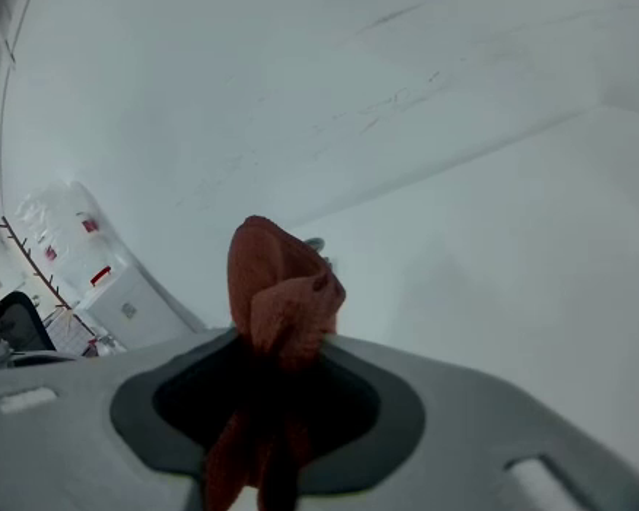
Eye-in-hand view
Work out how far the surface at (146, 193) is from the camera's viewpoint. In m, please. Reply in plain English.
Measured from the camera, the surface at (146, 193) is 0.562 m away.

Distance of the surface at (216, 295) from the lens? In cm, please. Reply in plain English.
The z-distance from the camera to the surface at (216, 295) is 79.6 cm.

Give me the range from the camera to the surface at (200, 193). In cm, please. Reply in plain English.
In this image, the depth of the surface at (200, 193) is roughly 54.1 cm.

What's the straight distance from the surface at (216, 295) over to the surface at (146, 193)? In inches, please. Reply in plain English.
The surface at (216, 295) and the surface at (146, 193) sit about 18.3 in from each other.

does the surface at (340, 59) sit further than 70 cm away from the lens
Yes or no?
No

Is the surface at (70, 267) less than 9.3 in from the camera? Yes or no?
No

